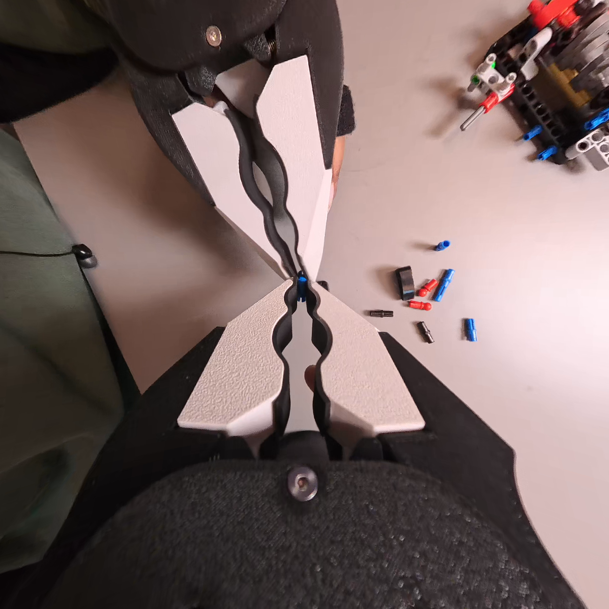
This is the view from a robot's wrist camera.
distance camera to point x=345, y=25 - 0.19 metres
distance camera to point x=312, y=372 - 0.19 metres
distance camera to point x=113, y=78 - 0.22 metres
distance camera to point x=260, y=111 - 0.11 metres
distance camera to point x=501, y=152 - 0.17 metres
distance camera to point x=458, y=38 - 0.17 metres
